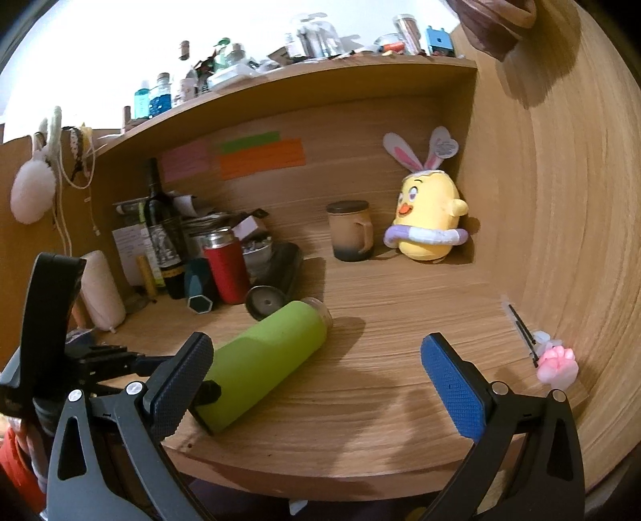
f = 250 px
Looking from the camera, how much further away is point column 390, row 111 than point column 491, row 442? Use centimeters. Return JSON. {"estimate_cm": 40.8}
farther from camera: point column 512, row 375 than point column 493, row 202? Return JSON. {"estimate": false}
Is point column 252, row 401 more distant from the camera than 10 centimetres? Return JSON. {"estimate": true}
